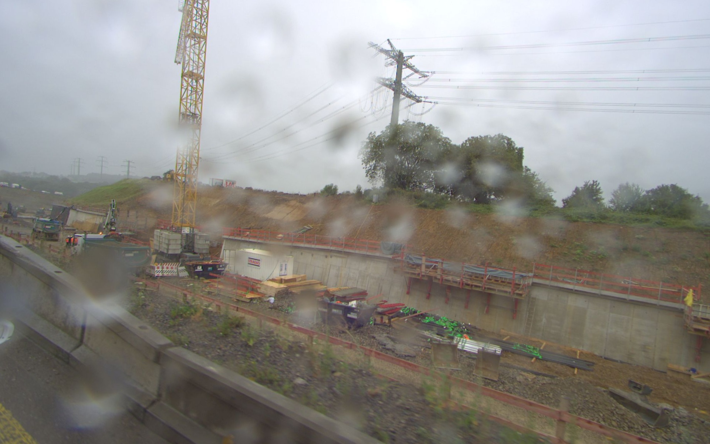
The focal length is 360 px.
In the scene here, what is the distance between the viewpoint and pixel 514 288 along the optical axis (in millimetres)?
26797

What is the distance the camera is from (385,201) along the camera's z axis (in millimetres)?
50867

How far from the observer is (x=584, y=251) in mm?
32013

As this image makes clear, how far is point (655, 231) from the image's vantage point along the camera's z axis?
3244 centimetres

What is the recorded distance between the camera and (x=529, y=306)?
28247 millimetres

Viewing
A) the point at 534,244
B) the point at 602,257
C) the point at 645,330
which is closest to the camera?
the point at 645,330

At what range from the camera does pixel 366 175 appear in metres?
64.4

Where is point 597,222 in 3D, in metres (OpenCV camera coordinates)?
(23.24, -0.87, 35.21)

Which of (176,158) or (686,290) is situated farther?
(176,158)

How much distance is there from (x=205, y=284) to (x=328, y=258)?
13339mm

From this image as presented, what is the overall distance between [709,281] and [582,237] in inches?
367

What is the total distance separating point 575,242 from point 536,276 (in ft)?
27.7

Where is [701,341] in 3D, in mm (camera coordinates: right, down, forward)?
(21154, 6483, 22393)

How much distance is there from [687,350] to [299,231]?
39.6 m

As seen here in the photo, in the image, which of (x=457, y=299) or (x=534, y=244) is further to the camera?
(x=534, y=244)

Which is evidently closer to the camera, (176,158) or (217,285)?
(217,285)

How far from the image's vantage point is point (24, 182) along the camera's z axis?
5875 mm

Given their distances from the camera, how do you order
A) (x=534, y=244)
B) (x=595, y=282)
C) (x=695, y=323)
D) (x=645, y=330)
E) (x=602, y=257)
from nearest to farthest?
(x=695, y=323) → (x=645, y=330) → (x=595, y=282) → (x=602, y=257) → (x=534, y=244)

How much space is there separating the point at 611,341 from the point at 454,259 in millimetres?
13635

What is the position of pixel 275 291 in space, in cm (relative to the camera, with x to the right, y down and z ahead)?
(-659, 465, 2967)

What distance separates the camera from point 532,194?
50291mm

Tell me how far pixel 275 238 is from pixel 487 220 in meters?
26.9

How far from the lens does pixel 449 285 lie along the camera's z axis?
31773 mm
